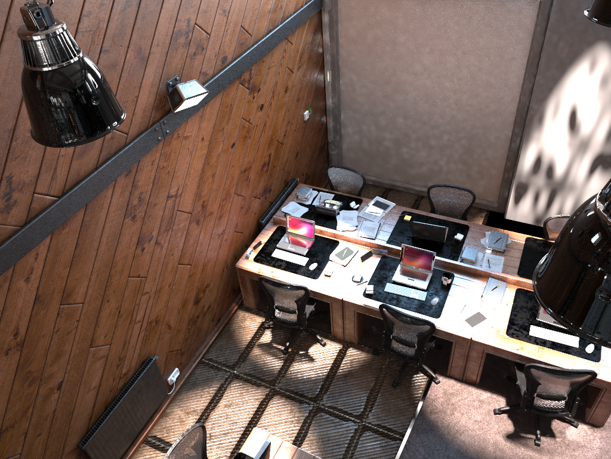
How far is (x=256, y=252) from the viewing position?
20.9ft

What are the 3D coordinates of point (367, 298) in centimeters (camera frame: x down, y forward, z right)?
(74, 569, 67)

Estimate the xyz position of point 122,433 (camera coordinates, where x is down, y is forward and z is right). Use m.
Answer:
(1.93, 5.03, -1.74)

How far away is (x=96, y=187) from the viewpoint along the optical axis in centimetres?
404

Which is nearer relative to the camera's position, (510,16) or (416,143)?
(510,16)

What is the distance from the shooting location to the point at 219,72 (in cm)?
521

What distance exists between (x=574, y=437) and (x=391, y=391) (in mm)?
1799

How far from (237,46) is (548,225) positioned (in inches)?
157

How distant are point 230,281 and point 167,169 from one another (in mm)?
2038

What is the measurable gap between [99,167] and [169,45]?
1.23 metres

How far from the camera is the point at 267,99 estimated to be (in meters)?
6.20

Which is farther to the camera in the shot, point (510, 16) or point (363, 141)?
point (363, 141)

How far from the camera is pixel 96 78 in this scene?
242cm

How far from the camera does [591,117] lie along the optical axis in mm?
6050

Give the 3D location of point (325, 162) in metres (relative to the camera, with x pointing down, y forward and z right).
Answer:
(-1.05, 8.37, 0.32)

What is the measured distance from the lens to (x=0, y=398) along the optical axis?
12.3 ft

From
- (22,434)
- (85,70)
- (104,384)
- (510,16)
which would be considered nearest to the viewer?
(85,70)

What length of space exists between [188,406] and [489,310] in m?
3.34

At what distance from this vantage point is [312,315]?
6388 millimetres

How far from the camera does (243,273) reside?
625cm

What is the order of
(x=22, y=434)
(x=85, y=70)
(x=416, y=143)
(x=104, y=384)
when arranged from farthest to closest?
1. (x=416, y=143)
2. (x=104, y=384)
3. (x=22, y=434)
4. (x=85, y=70)

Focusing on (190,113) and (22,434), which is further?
(190,113)

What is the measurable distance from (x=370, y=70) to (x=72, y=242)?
15.7ft
